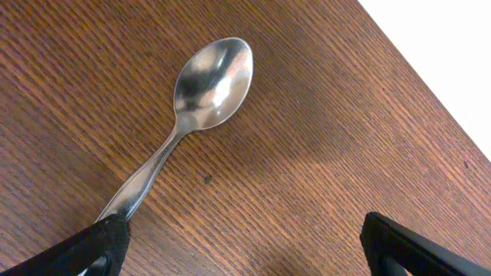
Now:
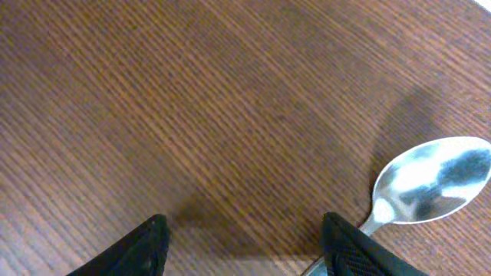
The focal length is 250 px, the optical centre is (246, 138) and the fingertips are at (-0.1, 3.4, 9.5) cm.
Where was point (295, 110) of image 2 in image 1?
[163, 47]
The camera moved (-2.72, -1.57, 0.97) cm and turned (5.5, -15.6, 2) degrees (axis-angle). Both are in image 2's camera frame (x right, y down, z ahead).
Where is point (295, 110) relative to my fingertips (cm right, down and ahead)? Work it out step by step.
Match in image 1: (163, 47)
Lens distortion: small
Corrected for the turn = (163, 47) rotated by (-5.5, 15.6, -2) degrees = (233, 79)
Shift in x = 233 - 295 = -62 px
Pixels from centre = 233 - 246 = -13 px
Depth = (focal length * move right - pixels from centre * move ahead) / shift = (250 * (-2.72) - (-13) * 0.97) / (-62) = (-680 - (-12.61)) / (-62) = -667.39 / (-62) = 10.8 cm
Right of the camera = (x - centre x) * depth / focal length = (295 - 246) * 10.8 / 250 = 2.1 cm
Down from the camera = (y - centre y) * depth / focal length = (110 - 138) * 10.8 / 250 = -1.2 cm
Offset = (right, down, depth) - fingertips = (2.1, -1.2, 10.8) - (-0.1, 3.4, 9.5) = (2.2, -4.6, 1.3) cm
Between the fingers? no
